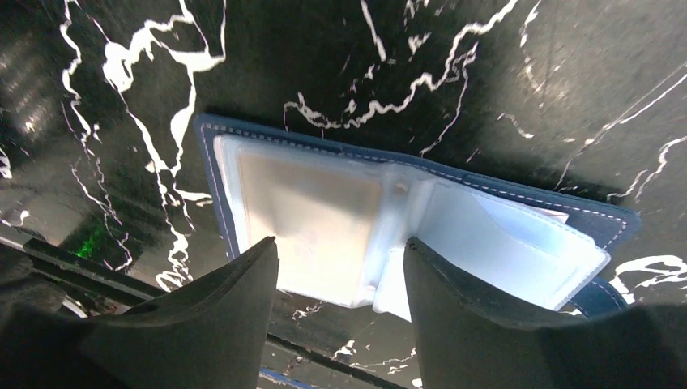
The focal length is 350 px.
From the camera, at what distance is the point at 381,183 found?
133 mm

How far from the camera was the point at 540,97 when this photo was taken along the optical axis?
10.1 centimetres

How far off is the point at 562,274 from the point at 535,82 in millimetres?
83

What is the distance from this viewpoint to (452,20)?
3.64 inches

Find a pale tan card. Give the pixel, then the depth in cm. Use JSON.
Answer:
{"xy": [312, 215], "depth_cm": 15.2}

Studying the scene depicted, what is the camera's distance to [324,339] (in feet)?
0.84

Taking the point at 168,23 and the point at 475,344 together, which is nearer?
the point at 475,344

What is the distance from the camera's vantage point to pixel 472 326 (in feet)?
0.23

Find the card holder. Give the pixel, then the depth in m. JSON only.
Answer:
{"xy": [421, 218], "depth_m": 0.141}

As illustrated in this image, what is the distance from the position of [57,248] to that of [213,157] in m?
0.20

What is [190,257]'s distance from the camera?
0.22 meters

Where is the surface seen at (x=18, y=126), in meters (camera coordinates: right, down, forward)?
(-0.157, -0.034, 0.167)

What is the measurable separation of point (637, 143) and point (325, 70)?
3.80 inches

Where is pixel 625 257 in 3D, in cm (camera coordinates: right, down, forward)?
(10.9, 2.3, 13.4)

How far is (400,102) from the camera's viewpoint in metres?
0.11

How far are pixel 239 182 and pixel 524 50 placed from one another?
4.48 inches

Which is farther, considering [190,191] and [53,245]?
[53,245]

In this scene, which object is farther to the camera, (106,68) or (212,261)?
(212,261)

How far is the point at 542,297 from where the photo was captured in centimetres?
15.1
